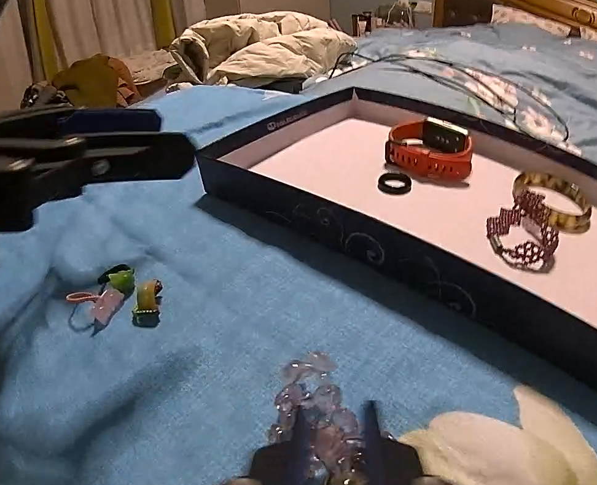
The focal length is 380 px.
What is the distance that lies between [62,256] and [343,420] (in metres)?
0.227

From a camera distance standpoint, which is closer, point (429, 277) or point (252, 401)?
point (252, 401)

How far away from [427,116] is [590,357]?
9.94 inches

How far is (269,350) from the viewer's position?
0.156 m

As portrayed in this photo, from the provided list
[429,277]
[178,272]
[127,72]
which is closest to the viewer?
[429,277]

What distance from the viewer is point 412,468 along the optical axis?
77 millimetres

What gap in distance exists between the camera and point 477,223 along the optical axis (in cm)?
21.3

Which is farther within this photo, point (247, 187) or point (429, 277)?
point (247, 187)

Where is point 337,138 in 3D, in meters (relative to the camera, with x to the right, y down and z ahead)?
(0.032, -0.091, 0.319)

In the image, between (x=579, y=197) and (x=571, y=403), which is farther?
(x=579, y=197)

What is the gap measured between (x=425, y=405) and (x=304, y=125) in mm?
259

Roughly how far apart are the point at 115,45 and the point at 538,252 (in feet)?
8.940

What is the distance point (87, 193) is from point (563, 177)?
1.300ft

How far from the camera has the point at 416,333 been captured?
15.5 centimetres

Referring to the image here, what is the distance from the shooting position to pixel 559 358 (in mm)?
128

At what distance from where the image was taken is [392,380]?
0.138 metres

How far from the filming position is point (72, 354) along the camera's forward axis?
0.540 feet

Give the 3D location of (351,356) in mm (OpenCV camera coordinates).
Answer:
(22, 47, 150)

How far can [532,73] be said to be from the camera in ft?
2.652

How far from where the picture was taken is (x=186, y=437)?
0.127 m

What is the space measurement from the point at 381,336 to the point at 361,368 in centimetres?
1.9

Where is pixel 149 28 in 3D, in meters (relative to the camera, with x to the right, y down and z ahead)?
(-1.040, -1.545, 2.187)

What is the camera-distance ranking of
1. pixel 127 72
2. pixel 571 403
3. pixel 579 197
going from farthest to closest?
pixel 127 72 → pixel 579 197 → pixel 571 403
